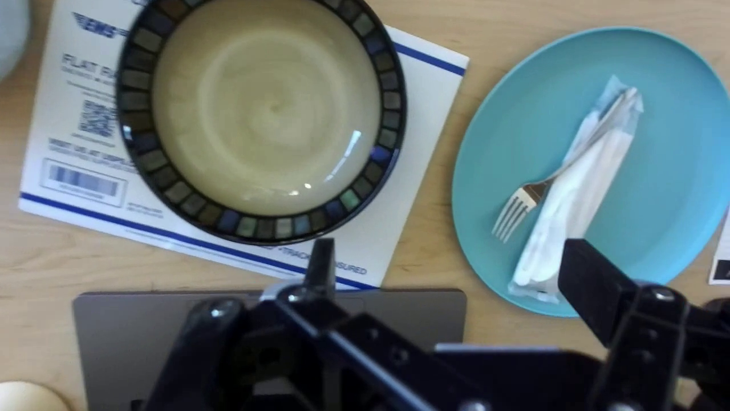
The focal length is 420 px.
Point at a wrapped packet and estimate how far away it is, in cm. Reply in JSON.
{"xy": [564, 222], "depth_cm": 37.1}
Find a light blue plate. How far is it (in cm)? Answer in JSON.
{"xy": [679, 170], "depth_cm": 39.6}
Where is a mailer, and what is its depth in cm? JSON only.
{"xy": [365, 243], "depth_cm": 38.7}
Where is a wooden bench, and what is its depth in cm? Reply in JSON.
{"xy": [137, 268], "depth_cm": 37.5}
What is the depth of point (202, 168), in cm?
33.2
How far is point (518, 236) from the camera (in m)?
0.39
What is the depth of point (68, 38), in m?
0.32
